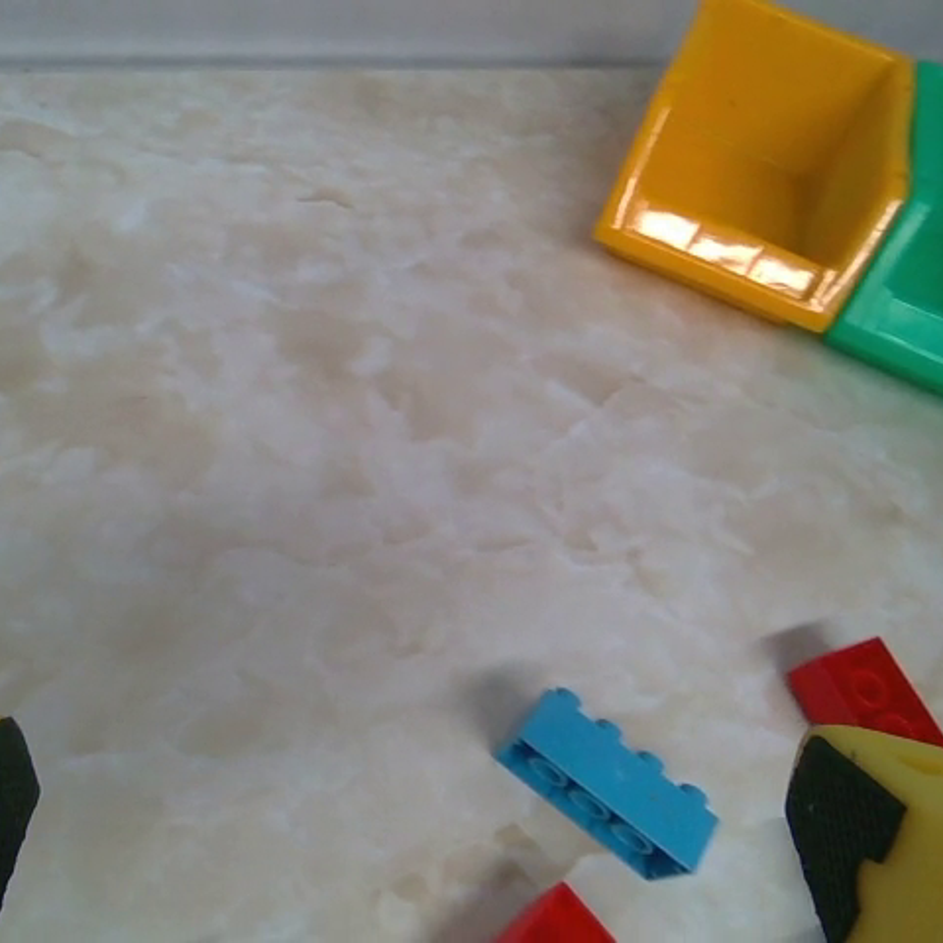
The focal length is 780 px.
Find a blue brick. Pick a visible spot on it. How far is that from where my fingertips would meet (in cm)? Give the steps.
Where the fingertips would meet: pixel (408, 760), depth ≈ 9.4 cm
Blue brick: pixel (610, 780), depth ≈ 23.4 cm
Ahead = object depth − fingertip depth = 23.4 − 9.4 = 14.0 cm
Right of the fingertips ≈ 6.2 cm
Down from the fingertips ≈ 5.8 cm
Straight-line distance = √(ahead² + right² + down²) = √(14.0² + 6.2² + 5.8²) = 16.4 cm
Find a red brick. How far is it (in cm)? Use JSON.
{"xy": [863, 690], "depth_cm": 27.7}
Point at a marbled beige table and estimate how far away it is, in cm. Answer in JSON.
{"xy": [177, 393], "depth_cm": 32.0}
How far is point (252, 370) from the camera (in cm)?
33.2
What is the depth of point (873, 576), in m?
0.328
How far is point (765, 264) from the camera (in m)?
0.364
